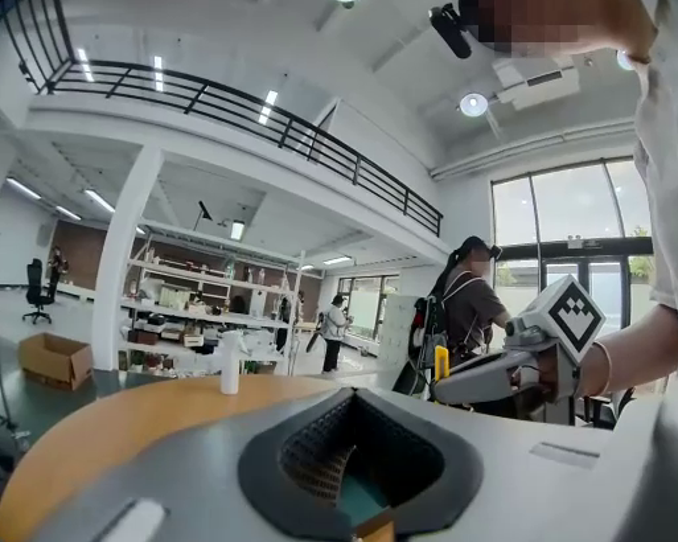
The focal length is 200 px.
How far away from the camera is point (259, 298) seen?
685.6 cm

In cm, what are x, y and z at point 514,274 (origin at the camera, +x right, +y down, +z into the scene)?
(346.8, -1.6, 312.9)

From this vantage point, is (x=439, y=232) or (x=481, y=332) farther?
(x=439, y=232)

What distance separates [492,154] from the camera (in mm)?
3293

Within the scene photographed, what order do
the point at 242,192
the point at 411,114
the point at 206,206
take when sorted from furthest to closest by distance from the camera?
the point at 411,114 > the point at 206,206 > the point at 242,192

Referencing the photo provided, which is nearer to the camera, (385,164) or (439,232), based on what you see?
(385,164)

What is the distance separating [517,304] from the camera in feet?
9.690

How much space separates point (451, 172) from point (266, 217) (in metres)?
4.335

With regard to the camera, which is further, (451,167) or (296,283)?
(451,167)

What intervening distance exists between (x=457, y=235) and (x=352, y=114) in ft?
11.251

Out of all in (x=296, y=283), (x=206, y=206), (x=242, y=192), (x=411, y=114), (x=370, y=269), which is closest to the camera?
(x=296, y=283)

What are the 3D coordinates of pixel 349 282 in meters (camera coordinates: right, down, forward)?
(0.336, 0.357, 6.387)

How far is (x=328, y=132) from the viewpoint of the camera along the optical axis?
10.264ft

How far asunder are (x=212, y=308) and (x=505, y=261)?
5.038m

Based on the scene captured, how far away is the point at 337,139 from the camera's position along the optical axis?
115.95 inches

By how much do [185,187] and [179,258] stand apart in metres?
3.293

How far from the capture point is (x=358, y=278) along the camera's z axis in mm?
6465

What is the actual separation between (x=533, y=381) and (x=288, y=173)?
8.926ft

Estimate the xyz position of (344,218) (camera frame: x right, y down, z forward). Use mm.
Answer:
(72, -770, 2916)

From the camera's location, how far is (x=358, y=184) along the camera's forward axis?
3289 millimetres

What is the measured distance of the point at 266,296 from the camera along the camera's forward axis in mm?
6970

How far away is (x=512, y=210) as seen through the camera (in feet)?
11.116

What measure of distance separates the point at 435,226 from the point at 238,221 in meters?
4.231
